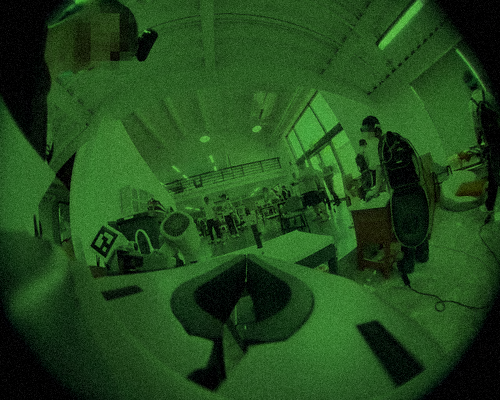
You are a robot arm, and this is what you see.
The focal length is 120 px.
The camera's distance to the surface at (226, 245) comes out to 3.18 metres.
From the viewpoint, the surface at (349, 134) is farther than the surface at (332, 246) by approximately 2.21 metres.
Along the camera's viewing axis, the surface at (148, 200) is 2.44 metres out.
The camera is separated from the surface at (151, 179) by 3.02 metres.
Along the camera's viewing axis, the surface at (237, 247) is 2.75 metres out.
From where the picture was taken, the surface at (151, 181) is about 2.97 metres away.
